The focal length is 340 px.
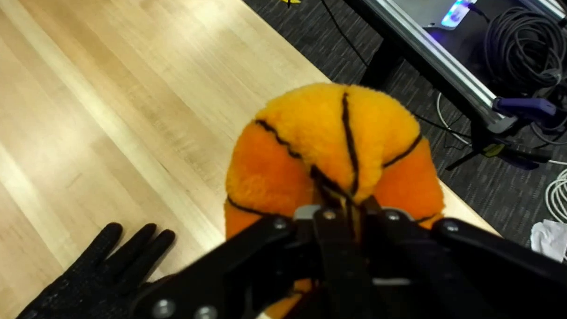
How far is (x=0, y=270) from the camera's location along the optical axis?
0.385 meters

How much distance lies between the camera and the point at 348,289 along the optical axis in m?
0.082

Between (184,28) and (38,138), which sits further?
(184,28)

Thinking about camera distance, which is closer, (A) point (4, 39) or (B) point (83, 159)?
(B) point (83, 159)

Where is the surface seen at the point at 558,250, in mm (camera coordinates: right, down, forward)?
(335, 111, 423)

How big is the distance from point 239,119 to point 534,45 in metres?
0.549

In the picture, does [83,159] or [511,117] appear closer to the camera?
[83,159]

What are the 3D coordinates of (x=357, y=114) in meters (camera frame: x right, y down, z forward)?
(0.034, -0.021, 0.159)

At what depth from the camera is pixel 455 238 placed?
0.114 meters

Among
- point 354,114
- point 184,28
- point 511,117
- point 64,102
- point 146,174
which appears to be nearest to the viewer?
point 354,114

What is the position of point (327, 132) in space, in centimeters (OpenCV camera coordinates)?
(2.0, -1.2, 15.4)

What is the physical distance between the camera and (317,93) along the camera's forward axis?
6.65 inches

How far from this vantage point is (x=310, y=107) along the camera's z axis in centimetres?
16.3

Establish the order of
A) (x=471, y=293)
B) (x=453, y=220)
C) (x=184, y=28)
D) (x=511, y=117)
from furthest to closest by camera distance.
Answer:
(x=511, y=117)
(x=184, y=28)
(x=453, y=220)
(x=471, y=293)

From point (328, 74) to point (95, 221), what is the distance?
1.330m

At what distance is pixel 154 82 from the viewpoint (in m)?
0.487

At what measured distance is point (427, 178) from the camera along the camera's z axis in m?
0.166

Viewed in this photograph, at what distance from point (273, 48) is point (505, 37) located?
0.421 metres

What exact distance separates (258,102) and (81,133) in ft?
0.780

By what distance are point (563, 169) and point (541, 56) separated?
131.3cm

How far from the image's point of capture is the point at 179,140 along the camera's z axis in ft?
1.498

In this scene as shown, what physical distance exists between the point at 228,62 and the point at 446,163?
133.8cm

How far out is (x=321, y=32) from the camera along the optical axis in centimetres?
166.2
